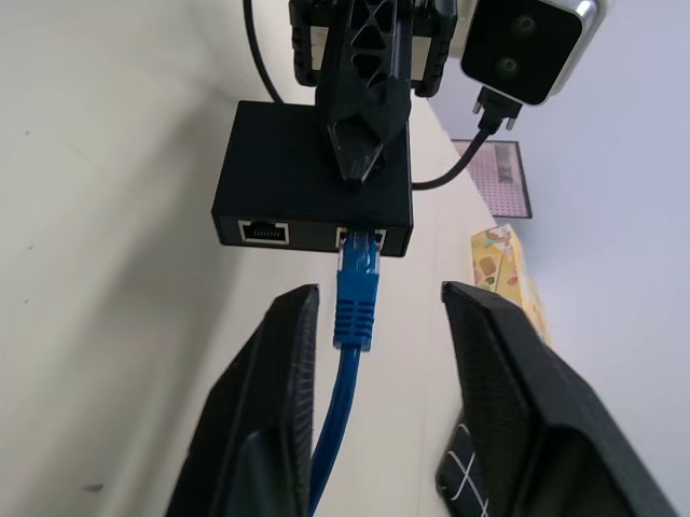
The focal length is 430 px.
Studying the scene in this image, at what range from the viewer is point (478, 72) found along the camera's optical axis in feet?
0.587

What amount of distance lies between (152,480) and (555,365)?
14.8cm

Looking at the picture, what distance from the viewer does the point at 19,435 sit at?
126 mm

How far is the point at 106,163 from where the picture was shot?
175 millimetres

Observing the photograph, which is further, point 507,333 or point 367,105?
point 367,105

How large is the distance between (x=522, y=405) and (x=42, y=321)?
14.9cm

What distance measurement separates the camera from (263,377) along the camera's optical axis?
0.217 feet

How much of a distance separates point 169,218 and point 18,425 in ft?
0.328

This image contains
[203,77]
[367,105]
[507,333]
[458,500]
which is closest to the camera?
[507,333]

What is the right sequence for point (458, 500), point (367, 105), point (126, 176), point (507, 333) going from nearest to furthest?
point (507, 333) < point (367, 105) < point (126, 176) < point (458, 500)

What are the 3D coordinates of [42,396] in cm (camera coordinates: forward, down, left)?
(13.4, 4.4, 9.5)

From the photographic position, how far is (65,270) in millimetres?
150

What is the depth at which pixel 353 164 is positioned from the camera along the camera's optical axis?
12.7 centimetres

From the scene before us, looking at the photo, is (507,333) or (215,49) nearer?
(507,333)

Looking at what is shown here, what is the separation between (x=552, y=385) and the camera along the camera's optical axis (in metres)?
0.063

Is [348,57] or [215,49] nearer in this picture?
[348,57]

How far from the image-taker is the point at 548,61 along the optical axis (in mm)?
166

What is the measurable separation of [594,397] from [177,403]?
0.153 metres

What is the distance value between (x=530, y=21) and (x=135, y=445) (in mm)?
246

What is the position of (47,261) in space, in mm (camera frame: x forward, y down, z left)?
(146, 1, 101)

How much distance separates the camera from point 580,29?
149 mm

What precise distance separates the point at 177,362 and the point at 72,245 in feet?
0.200

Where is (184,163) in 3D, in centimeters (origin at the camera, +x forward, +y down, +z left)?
(21.3, -4.8, 7.8)
